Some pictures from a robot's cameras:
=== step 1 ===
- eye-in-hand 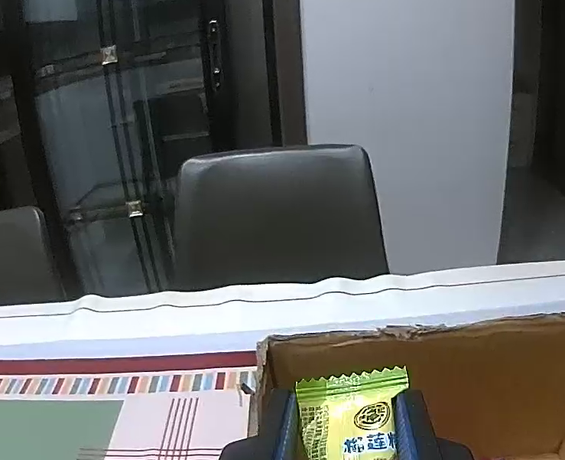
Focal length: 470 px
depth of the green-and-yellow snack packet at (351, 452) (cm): 10
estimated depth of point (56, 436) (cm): 40
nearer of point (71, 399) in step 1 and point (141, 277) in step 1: point (71, 399) in step 1
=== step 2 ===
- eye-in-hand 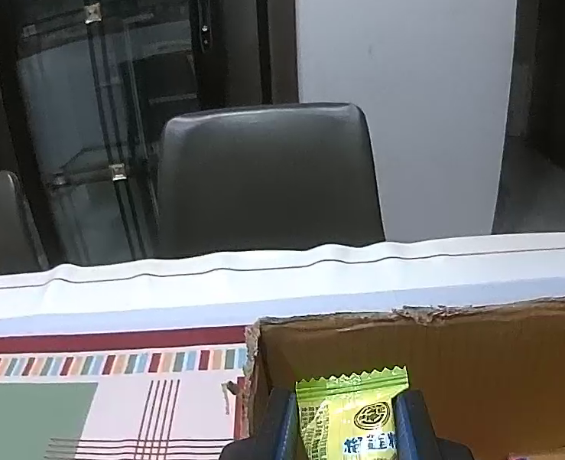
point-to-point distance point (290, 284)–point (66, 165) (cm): 121
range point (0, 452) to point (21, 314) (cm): 21
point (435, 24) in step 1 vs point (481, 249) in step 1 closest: point (435, 24) in step 1
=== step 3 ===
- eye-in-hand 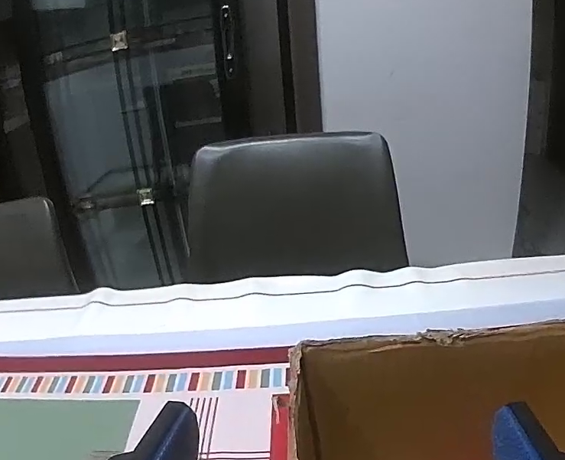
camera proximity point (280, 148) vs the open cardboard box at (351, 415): open cardboard box at (351, 415)
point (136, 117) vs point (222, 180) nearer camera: point (222, 180)
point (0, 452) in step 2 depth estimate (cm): 33
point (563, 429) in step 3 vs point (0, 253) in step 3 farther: point (0, 253) in step 3
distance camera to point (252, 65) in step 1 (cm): 130
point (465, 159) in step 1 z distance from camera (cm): 128
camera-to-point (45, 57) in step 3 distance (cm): 131
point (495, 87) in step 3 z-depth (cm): 117
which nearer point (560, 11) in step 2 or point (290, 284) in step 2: point (290, 284) in step 2
